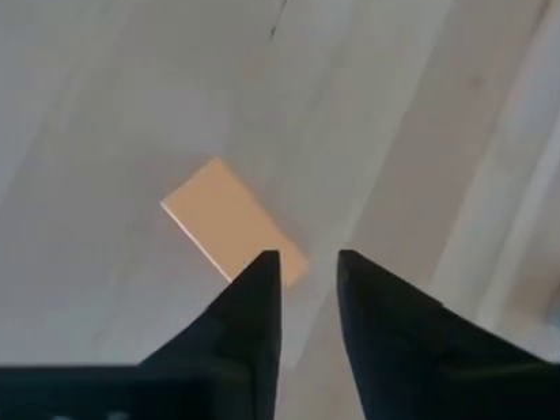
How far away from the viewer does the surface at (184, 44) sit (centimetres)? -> 18.5
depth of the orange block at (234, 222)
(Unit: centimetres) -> 17.9
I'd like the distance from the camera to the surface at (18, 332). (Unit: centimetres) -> 16.9
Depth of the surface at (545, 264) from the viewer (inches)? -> 9.5
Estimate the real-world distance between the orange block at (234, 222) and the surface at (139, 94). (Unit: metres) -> 0.066
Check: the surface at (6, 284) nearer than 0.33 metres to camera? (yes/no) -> yes
